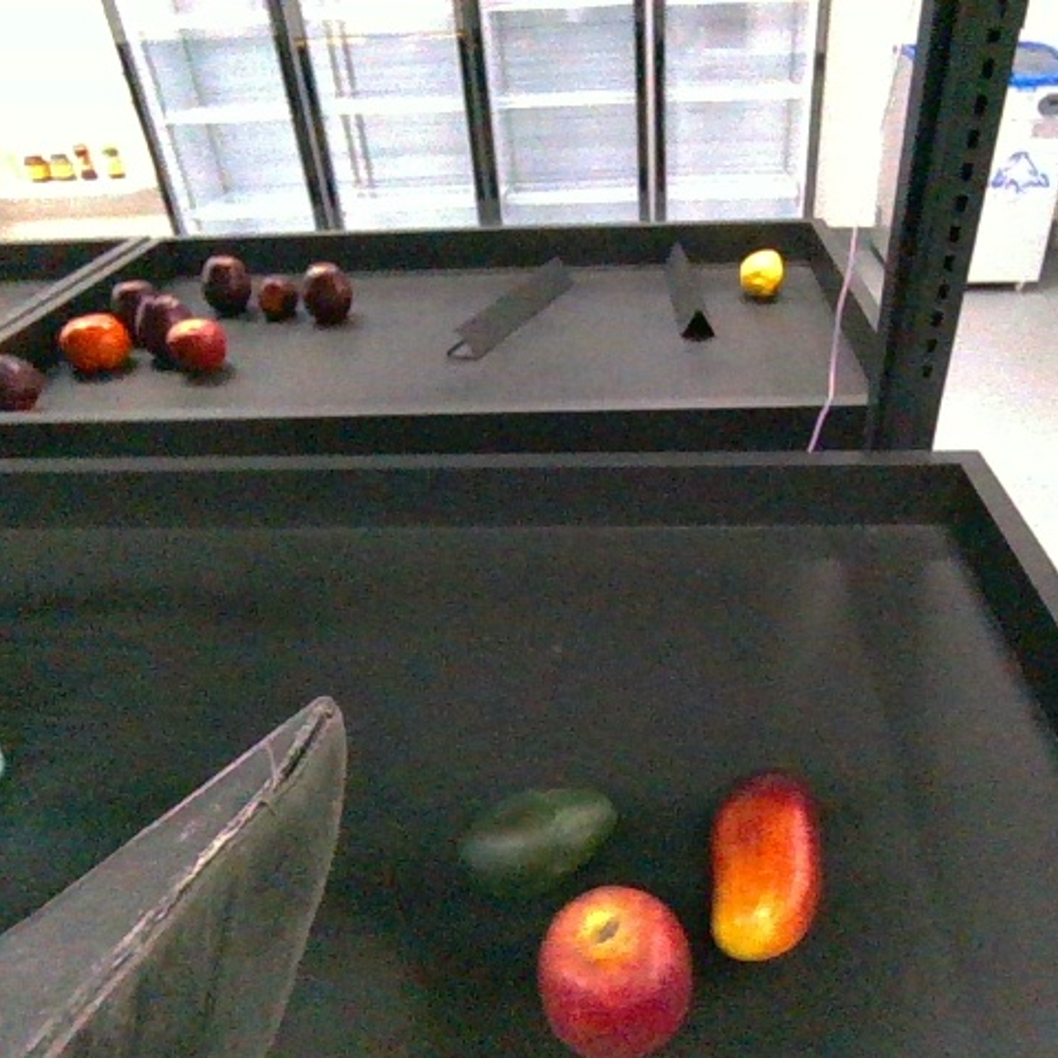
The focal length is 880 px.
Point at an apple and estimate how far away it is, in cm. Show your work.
Position in the image: (613, 970)
Endpoints: (538, 972), (693, 972)
Apparent span = 693 - 538 = 155 px
True span ≈ 7.9 cm
Distance from the camera = focal length * true span / apparent span = 880 * 7.9 / 155 = 44.9 cm
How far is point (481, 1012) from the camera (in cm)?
46.9
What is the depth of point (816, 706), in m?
0.67
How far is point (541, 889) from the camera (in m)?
0.52
